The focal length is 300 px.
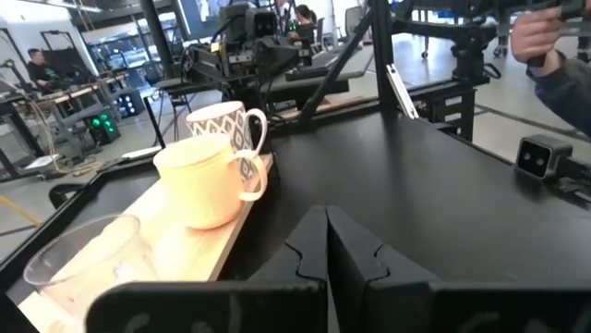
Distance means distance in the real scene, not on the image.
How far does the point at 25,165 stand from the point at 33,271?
5.023 m

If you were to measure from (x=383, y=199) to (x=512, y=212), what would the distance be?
14.5cm

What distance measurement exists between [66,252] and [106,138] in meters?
5.131

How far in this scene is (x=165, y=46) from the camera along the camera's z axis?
3.755 feet

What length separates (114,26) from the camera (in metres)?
4.527

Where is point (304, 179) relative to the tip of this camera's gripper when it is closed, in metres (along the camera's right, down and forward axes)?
(0.001, -0.002, 0.395)

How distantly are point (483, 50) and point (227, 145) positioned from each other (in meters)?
0.755

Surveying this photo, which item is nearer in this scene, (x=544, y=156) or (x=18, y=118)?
(x=544, y=156)

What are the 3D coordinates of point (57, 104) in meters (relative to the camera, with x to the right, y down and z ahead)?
(-3.257, -0.878, 4.013)

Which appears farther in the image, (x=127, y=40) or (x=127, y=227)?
(x=127, y=40)

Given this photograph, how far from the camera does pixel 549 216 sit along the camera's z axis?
31.3 cm

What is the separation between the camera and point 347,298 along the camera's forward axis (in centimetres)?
7.5

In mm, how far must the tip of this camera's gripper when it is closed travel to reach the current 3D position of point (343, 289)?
33

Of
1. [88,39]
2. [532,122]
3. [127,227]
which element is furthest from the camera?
[88,39]

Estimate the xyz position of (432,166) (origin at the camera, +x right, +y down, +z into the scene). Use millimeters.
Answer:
(208, -6, 461)

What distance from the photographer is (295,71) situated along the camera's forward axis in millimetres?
1005

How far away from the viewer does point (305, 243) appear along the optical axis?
7.5 centimetres

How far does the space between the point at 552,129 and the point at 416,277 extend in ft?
10.366

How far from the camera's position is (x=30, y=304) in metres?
0.290

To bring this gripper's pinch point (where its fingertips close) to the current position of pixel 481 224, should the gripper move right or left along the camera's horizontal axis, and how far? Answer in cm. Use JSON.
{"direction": "right", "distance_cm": 19.2}

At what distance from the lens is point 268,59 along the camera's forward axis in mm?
525

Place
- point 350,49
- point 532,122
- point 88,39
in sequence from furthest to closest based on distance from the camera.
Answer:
1. point 88,39
2. point 532,122
3. point 350,49

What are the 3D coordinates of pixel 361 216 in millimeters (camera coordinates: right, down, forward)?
(82, 60, 384)

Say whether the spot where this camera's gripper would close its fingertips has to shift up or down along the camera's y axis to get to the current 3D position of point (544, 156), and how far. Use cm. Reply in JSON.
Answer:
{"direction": "up", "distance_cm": 3.5}

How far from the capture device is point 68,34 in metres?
4.307

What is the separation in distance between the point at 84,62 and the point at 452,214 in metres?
5.524

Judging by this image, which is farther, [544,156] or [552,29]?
[552,29]
